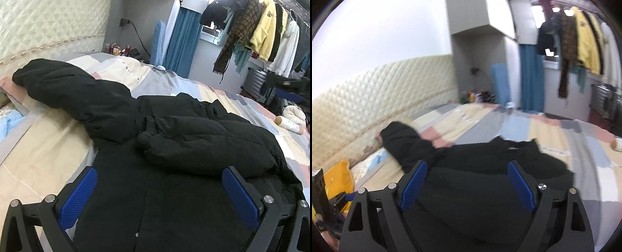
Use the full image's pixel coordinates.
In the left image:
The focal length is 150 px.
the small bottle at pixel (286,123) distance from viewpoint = 74.8 cm
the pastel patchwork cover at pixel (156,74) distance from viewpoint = 82.7 cm
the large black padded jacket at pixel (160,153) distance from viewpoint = 25.4 cm
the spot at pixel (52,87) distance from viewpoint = 27.1 cm
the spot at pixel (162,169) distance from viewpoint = 26.7 cm
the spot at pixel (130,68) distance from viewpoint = 72.4 cm
